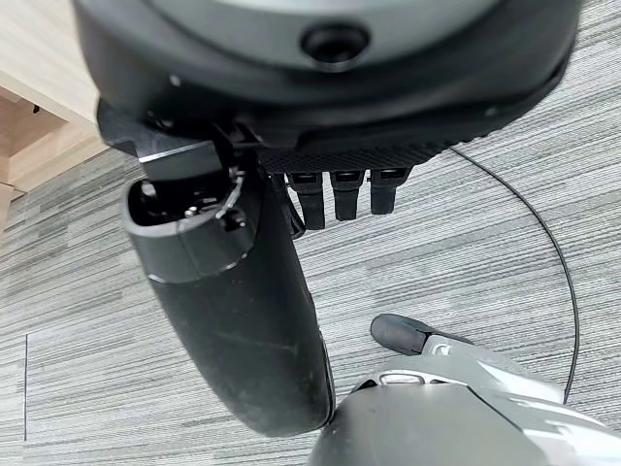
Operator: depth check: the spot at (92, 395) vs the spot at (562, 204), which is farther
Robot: The spot at (92, 395)
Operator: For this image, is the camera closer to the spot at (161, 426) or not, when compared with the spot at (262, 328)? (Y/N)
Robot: N
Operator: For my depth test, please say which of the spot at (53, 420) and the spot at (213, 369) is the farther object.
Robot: The spot at (53, 420)
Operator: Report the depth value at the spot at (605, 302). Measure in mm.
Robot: About 513 millimeters
